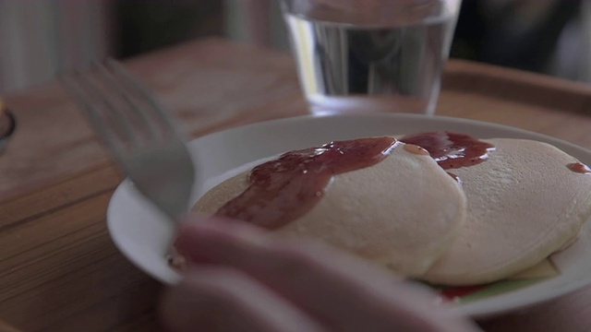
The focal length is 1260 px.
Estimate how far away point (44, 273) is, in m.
0.487
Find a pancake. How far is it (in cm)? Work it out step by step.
Position in the image: (377, 210)
Endpoints: (196, 205), (464, 214)
Apparent size = sqrt((464 - 196)^2 + (214 - 205)^2) = 268 px
Physical size: about 9.2 cm
Distance = focal length * physical size / apparent size = 1260 * 9.2 / 268 = 43.3 cm
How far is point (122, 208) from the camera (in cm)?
47.3
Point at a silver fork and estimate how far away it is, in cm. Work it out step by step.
Position in the image: (137, 135)
Endpoints: (90, 68), (186, 208)
Apparent size = sqrt((186 - 90)^2 + (208 - 68)^2) = 170 px
Physical size: about 7.2 cm
Distance = focal length * physical size / apparent size = 1260 * 7.2 / 170 = 53.4 cm
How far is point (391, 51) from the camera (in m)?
0.663
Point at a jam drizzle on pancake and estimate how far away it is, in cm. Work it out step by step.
Position in the image: (301, 180)
Endpoints: (218, 215), (391, 137)
Apparent size = sqrt((391 - 218)^2 + (215 - 137)^2) = 190 px
Physical size: about 6.8 cm
Distance = focal length * physical size / apparent size = 1260 * 6.8 / 190 = 45.1 cm
